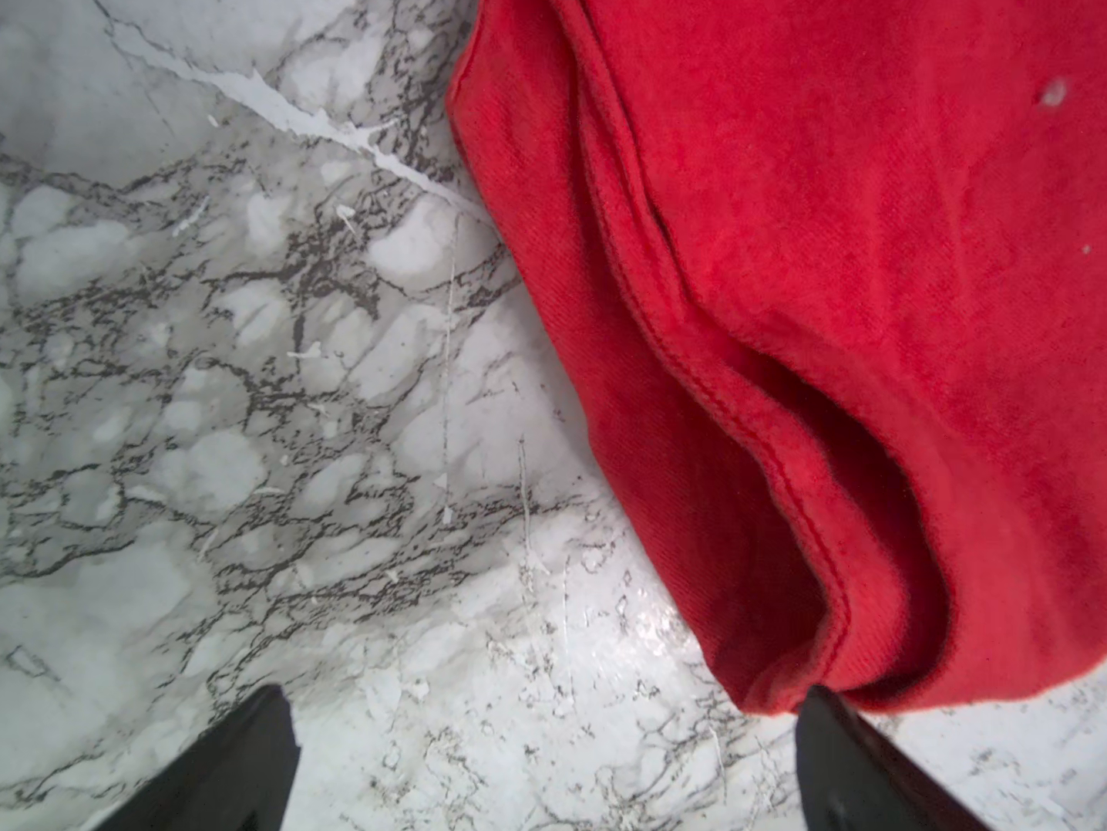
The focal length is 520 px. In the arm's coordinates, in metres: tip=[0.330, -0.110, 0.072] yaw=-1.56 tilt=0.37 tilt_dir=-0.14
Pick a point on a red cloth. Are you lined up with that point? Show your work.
Red cloth: pixel (869, 187)
Spot straight below the gripper: (521, 568)
Error right in the image ≈ 0.092 m
Error up in the image ≈ 0.103 m
Image right, in the arm's axes = (cos(yaw), sin(yaw)) = (cos(-1.56), sin(-1.56)) = (0.011, -1.000)
Image up, in the arm's axes = (-sin(yaw), cos(yaw)) = (1.000, 0.011)
Move = error right × image right + error up × image up = 0.092 × (0.011, -1.000) + 0.103 × (1.000, 0.011) = (0.104, -0.091) m
New position = tip + move = (0.330, -0.110) + (0.104, -0.091) = (0.434, -0.201) m
Length of the move = √(0.104² + (-0.091)²) = 0.138 m
Lined up (within 0.02 m)? 0.138 ≥ 0.02, so no
